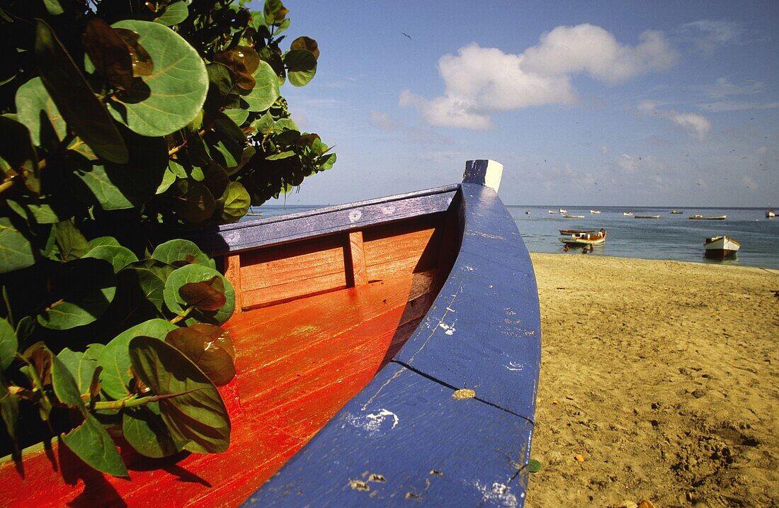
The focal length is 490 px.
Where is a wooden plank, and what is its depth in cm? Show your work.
Location: (322, 220)
Opposite edges: (192, 239), (456, 193)
Size in pixels = sqrt((456 - 192)^2 + (239 - 193)^2) = 268 px
True size ≈ 100.4 cm
Distance = focal length * true size / size in pixels = 490 * 100.4 / 268 = 183.6 cm
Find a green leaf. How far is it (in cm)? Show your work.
Location: (76, 98)
Opposite edges: (37, 23), (117, 163)
Size in pixels = sqrt((117 - 37)^2 + (163 - 23)^2) = 161 px
True size ≈ 16.8 cm
Distance = focal length * true size / size in pixels = 490 * 16.8 / 161 = 51.1 cm
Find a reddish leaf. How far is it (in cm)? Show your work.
Location: (207, 350)
Opposite edges: (178, 328), (234, 372)
Size in pixels = sqrt((234 - 178)^2 + (372 - 328)^2) = 71 px
True size ≈ 9.6 cm
Distance = focal length * true size / size in pixels = 490 * 9.6 / 71 = 66.3 cm
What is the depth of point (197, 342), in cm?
65.1
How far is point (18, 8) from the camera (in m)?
0.693
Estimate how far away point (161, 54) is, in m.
0.619
